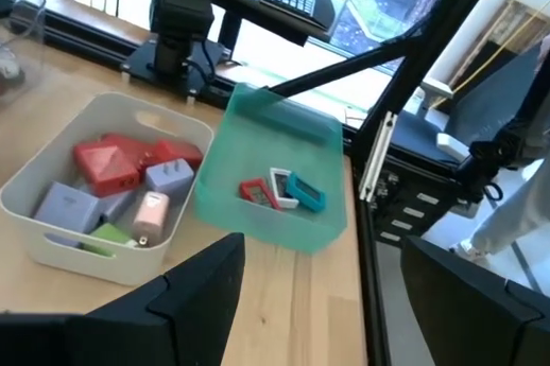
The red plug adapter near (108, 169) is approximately 1.8 in in width.
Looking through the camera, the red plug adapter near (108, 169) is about 14.0 in away.
